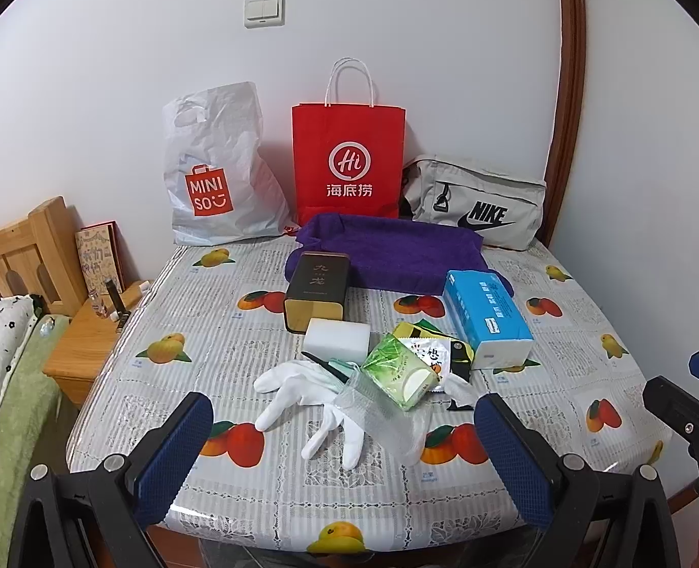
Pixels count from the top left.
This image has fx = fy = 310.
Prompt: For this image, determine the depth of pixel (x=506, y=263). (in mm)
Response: 625 mm

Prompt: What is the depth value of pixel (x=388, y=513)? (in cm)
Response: 23.4 cm

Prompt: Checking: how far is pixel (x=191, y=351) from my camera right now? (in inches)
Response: 15.3 in

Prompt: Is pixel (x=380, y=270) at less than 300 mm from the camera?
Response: no

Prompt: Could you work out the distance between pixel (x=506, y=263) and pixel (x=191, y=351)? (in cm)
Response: 62.6 cm

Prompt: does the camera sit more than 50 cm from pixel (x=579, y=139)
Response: yes

